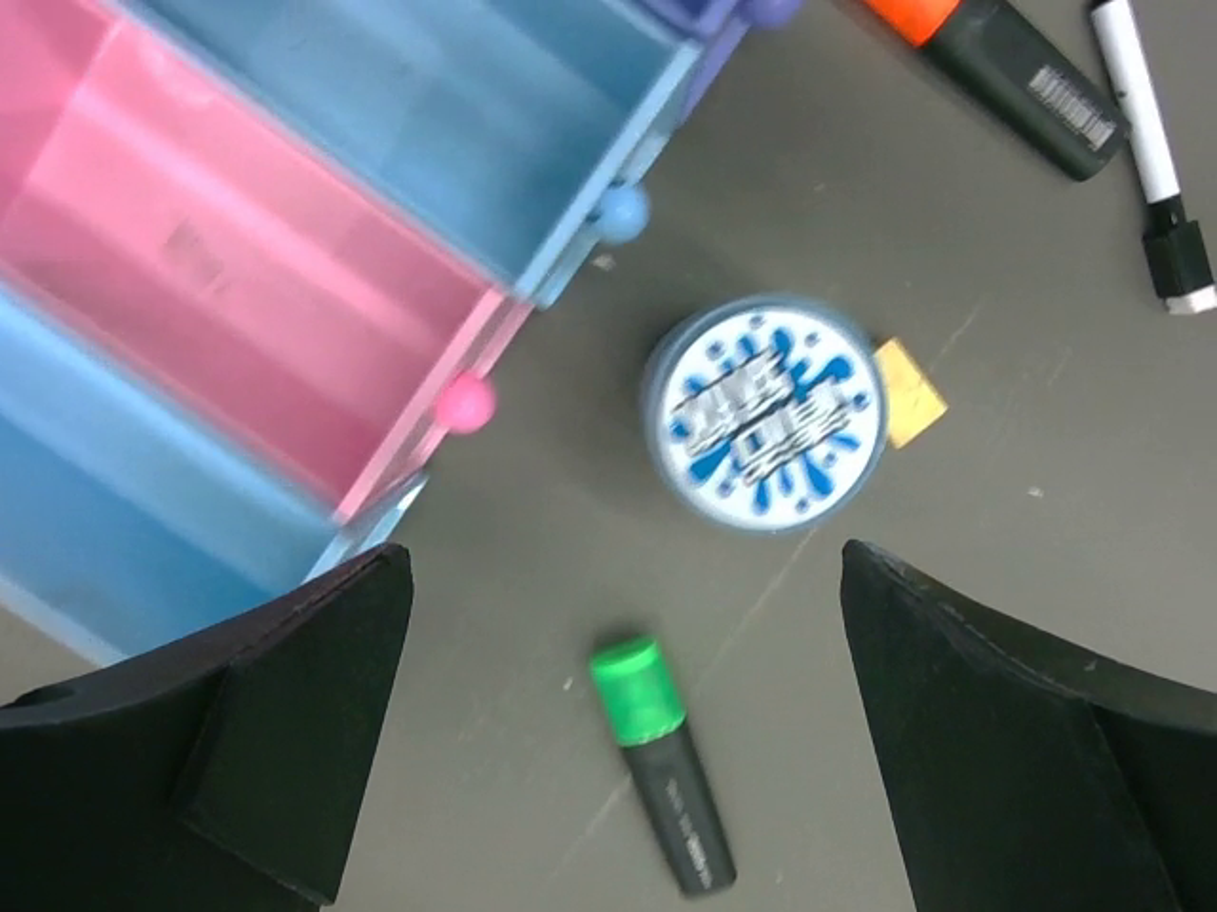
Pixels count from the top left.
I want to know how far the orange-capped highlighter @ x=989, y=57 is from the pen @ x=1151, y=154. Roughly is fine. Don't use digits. sixty-six millimetres
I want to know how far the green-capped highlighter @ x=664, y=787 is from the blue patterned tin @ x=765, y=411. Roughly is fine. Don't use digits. one hundred fifty-five millimetres
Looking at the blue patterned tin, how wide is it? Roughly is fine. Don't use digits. sixty-two millimetres
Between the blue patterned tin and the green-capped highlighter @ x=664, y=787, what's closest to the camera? the blue patterned tin
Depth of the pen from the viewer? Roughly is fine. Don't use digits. two hundred forty-six millimetres
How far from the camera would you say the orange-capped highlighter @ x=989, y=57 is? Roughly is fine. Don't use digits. two hundred thirty-five millimetres
